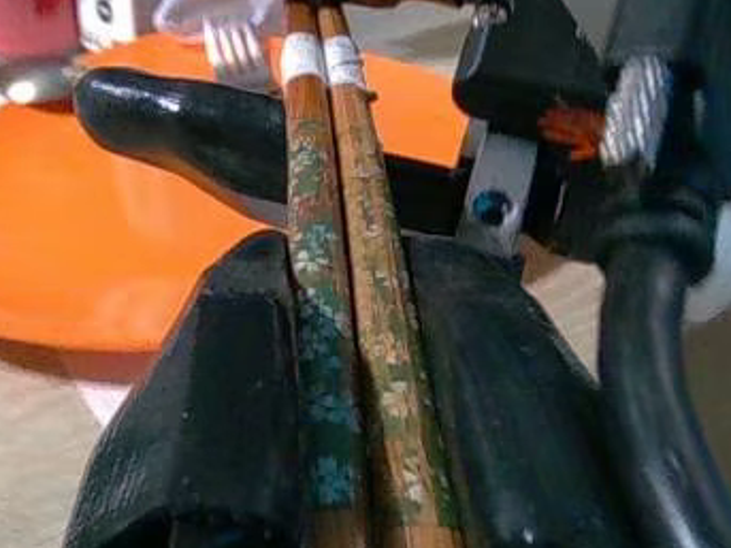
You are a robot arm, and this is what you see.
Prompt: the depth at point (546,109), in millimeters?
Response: approx. 127 mm

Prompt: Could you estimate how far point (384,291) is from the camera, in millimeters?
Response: approx. 79 mm

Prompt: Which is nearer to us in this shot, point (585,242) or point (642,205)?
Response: point (642,205)

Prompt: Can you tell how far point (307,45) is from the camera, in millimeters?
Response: approx. 151 mm

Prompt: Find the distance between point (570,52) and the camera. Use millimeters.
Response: approx. 124 mm

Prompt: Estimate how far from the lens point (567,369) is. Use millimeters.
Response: approx. 70 mm

